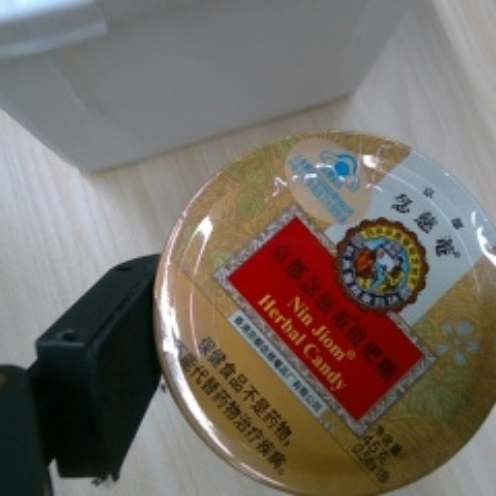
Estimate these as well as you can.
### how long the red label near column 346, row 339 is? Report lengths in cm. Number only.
3

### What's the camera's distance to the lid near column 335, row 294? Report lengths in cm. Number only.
8

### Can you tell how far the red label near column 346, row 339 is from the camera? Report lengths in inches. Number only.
3

